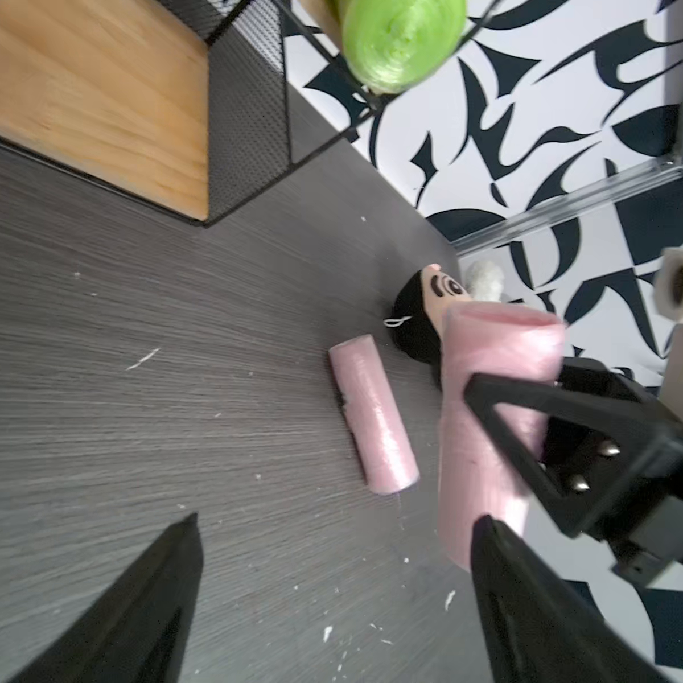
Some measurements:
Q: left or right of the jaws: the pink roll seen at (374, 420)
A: Relative to my fingers, the pink roll seen at (374, 420) is on my right.
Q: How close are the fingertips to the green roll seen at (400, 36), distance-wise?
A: Straight-line range from the fingertips to the green roll seen at (400, 36): 16.6 cm.
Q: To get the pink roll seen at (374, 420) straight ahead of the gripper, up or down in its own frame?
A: To aim directly at the pink roll seen at (374, 420), the end effector must shift, in its own frame, down.
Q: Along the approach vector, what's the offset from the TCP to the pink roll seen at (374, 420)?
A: Along the gripper's pointing direction, the pink roll seen at (374, 420) lies ahead of the fingertips by 21.6 cm.
